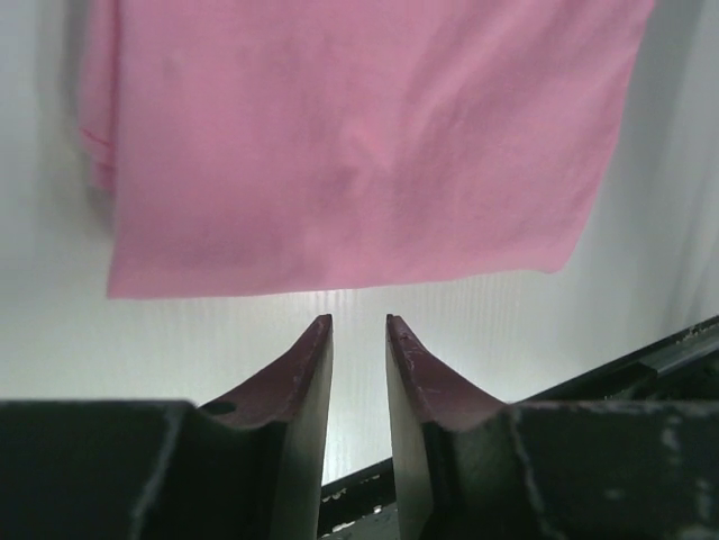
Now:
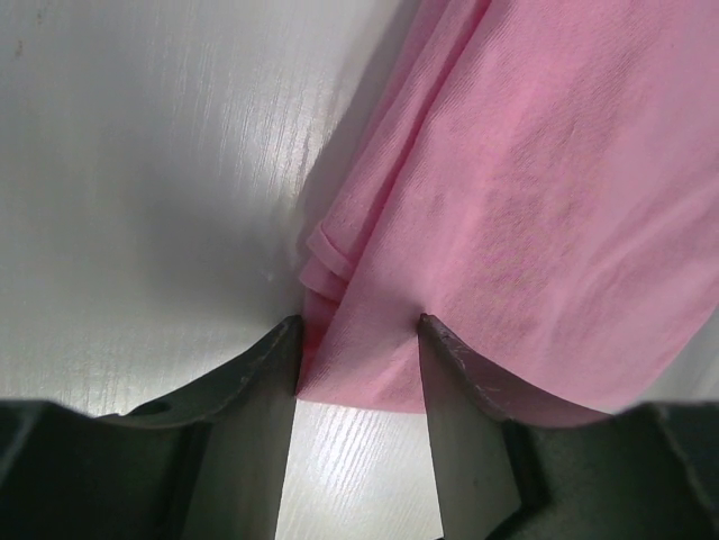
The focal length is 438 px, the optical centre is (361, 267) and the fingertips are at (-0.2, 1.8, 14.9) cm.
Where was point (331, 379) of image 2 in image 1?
[133, 268]
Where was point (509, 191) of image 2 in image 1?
[259, 43]
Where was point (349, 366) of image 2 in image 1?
[142, 250]
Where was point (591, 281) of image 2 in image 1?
[423, 123]
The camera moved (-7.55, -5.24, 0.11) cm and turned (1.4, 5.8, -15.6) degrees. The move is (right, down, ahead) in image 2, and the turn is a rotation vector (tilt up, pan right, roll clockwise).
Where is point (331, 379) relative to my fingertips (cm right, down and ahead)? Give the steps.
Same point in image 1: (133, 268)
Lens distortion: small
Without the rotation = (133, 268) rotated by (-1.4, -5.8, 15.6) degrees = (82, 208)
Disparity in x = 82 - 331 = -249 px
Pixels from centre = 82 - 361 = -279 px
Depth = (focal length × move right - pixels from centre × move ahead) / disparity = (438 × (-7.55) - (-279) × 0.11) / (-249) = (-3306.9 - (-30.69)) / (-249) = -3276.21 / (-249) = 13.2 cm
Right of the camera = (x - centre x) × depth / focal length = (331 - 361) × 13.2 / 438 = -0.9 cm
Down from the camera = (y - centre y) × depth / focal length = (379 - 267) × 13.2 / 438 = 3.4 cm
Offset = (right, down, depth) - fingertips = (-0.9, 3.4, 13.2) - (-0.2, 1.8, 14.9) = (-0.7, 1.6, -1.7) cm
Is that point where the fingertips would close? yes
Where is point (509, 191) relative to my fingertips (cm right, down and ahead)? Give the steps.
Same point in image 1: (259, 43)
Lens distortion: small
Without the rotation = (259, 43) rotated by (-1.4, -5.8, 15.6) degrees = (277, 26)
Disparity in x = 277 - 509 = -232 px
Pixels from centre = 277 - 361 = -84 px
Depth = (focal length × move right - pixels from centre × move ahead) / disparity = (438 × (-7.55) - (-84) × 0.11) / (-232) = (-3306.9 - (-9.24)) / (-232) = -3297.66 / (-232) = 14.2 cm
Right of the camera = (x - centre x) × depth / focal length = (509 - 361) × 14.2 / 438 = 4.8 cm
Down from the camera = (y - centre y) × depth / focal length = (191 - 267) × 14.2 / 438 = -2.5 cm
Offset = (right, down, depth) - fingertips = (4.8, -2.5, 14.2) - (-0.2, 1.8, 14.9) = (5.0, -4.3, -0.7) cm
Is that point where the fingertips would close? no
